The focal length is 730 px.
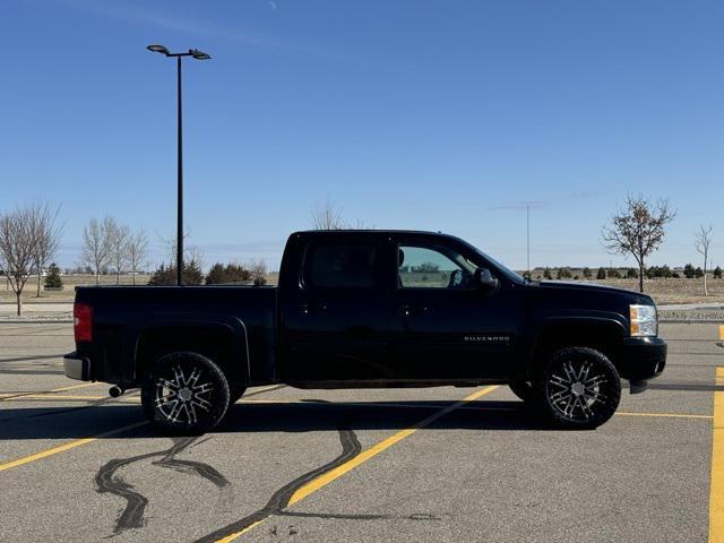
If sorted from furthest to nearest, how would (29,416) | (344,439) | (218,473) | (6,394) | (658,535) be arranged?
(6,394)
(29,416)
(344,439)
(218,473)
(658,535)

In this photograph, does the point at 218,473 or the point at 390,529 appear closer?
the point at 390,529

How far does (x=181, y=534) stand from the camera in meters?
4.39

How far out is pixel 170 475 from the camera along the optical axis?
5.75m

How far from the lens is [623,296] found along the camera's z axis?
7.34 metres

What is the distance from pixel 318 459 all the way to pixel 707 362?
9321 mm

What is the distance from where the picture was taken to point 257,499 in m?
5.07

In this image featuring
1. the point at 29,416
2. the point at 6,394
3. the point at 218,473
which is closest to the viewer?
the point at 218,473

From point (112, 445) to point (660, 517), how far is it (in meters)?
4.83

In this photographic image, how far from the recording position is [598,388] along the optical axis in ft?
23.8

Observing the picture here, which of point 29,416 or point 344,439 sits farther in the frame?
point 29,416

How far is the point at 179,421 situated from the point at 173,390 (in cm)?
31

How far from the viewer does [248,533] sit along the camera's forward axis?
4395 mm

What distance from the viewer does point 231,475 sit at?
18.7ft

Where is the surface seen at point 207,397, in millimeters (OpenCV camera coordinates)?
(-1538, 1256, 7227)

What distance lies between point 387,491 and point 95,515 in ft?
6.51

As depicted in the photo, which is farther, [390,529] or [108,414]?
[108,414]

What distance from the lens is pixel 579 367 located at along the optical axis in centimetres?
729

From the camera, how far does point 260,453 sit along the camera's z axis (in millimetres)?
6465

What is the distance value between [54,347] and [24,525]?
1309 centimetres

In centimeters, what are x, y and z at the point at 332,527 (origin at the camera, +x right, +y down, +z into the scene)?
(-18, 158, 448)

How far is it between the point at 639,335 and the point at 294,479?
3.87 meters

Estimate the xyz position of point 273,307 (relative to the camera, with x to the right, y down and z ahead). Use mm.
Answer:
(-889, 357, 7262)
